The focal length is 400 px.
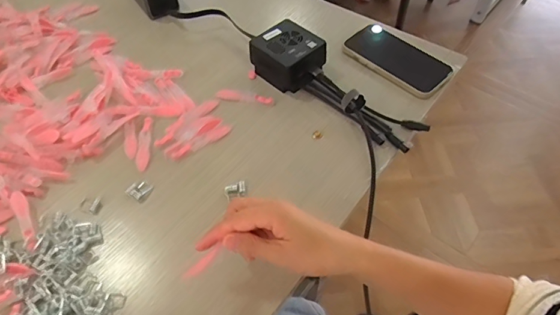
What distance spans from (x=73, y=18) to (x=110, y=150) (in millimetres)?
293

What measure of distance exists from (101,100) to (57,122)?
5.7 centimetres

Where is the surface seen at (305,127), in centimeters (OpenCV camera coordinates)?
(3.1, -3.7, 49.1)

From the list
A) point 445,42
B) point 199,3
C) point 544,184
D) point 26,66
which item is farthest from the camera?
point 445,42

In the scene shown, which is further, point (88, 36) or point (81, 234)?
point (88, 36)

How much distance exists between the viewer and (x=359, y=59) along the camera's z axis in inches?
21.64

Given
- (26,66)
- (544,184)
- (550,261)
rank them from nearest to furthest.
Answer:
1. (26,66)
2. (550,261)
3. (544,184)

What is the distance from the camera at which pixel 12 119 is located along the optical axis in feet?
1.634

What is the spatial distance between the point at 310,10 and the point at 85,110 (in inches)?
15.10

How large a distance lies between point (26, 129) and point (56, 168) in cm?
6.7

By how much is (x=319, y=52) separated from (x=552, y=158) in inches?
48.90

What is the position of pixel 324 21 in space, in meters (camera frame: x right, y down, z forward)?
(0.073, -0.223, 0.655)

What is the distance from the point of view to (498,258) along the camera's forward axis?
1.168 m

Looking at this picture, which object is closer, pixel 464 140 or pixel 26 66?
pixel 26 66

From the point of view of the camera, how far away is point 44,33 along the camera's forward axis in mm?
604

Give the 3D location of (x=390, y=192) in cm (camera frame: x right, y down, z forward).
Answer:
(35.4, 11.1, 128.3)

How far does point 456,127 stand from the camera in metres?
1.476

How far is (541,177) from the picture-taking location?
4.387 feet

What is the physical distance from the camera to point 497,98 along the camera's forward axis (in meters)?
1.595

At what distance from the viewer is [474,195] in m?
1.294

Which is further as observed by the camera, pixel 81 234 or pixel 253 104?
pixel 253 104

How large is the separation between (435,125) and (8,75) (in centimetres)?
132.3

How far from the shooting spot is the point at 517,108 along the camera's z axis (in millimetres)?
1537
